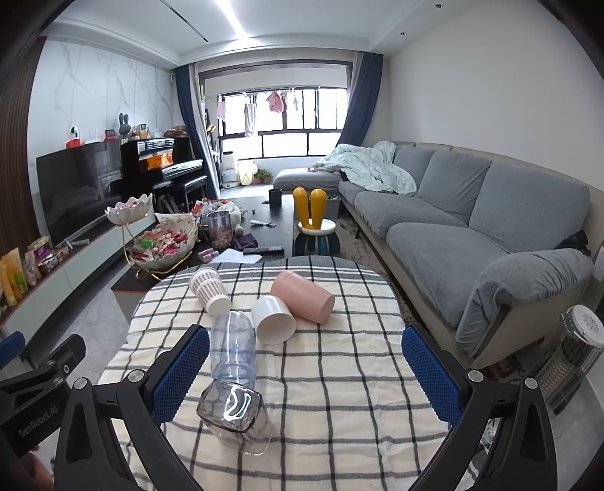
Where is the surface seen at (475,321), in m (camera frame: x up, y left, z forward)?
(-0.166, -0.462, 0.491)

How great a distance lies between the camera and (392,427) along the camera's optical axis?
0.233 m

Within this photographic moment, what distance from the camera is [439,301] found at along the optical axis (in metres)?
0.697

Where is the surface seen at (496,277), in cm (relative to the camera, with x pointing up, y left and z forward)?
(-4.2, -45.6, 41.3)

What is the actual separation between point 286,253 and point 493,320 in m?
0.727

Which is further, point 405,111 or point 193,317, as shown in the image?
point 405,111

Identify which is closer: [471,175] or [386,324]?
[386,324]

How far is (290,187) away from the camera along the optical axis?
2526mm

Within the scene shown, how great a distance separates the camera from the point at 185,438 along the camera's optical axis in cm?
20.9

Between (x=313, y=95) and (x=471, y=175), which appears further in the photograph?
(x=313, y=95)

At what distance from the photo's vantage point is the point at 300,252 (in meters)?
1.615

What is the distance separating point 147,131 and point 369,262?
9.278 feet

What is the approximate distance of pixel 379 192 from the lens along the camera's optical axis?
1.715 m

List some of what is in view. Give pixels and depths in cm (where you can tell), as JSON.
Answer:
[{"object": "brown-patterned paper cup", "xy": [210, 291], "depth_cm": 42.3}, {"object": "clear tall cup", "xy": [232, 342]}, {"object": "checked tablecloth", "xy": [340, 378], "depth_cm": 31.5}, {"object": "pink cup", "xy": [302, 296], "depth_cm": 40.8}, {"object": "dark coffee table", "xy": [277, 235], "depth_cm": 103.3}, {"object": "heater", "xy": [573, 351]}]

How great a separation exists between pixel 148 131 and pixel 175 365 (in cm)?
324.9

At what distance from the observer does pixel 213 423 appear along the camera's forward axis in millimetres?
171

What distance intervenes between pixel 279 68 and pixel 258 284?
4312 mm

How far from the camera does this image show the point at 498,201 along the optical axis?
94.7 cm
